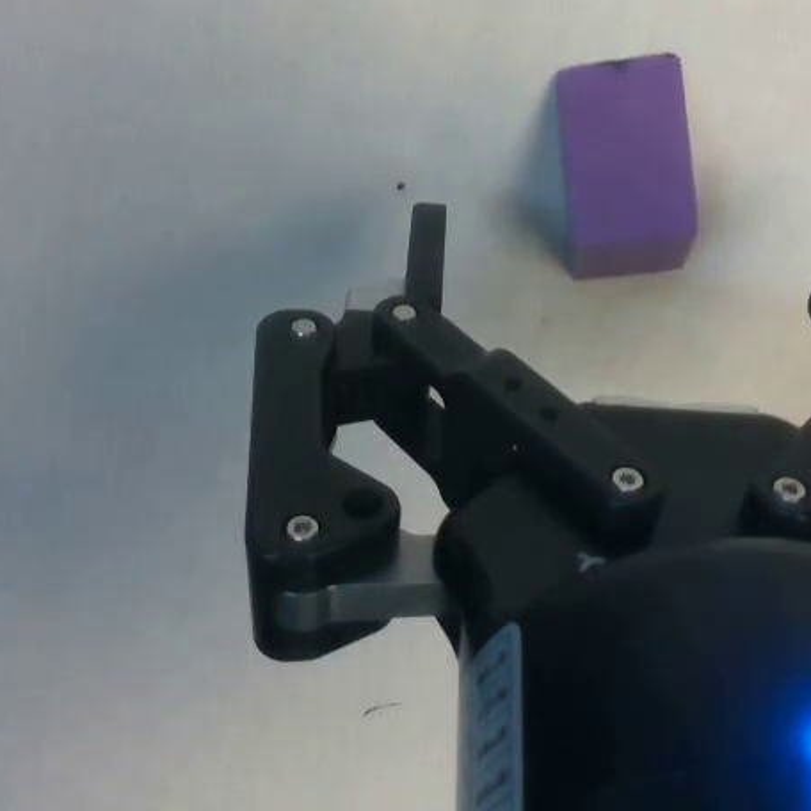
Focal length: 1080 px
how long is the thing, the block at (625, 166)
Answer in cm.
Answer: 5.3 cm.
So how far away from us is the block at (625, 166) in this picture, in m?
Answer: The block at (625, 166) sits about 0.249 m away.
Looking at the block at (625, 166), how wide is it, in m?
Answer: Close to 0.029 m.
